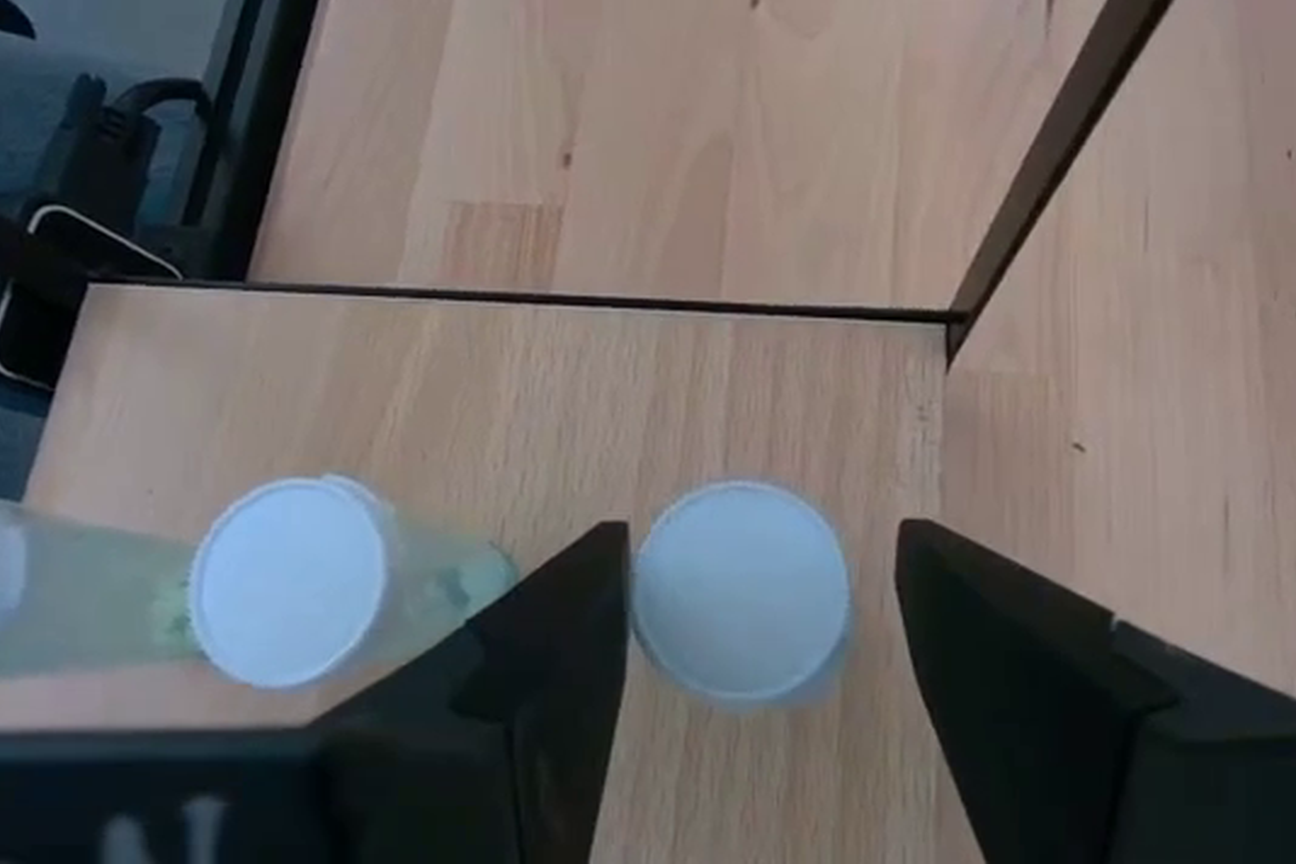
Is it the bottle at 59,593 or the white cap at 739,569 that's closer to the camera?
white cap

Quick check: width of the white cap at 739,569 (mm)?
26

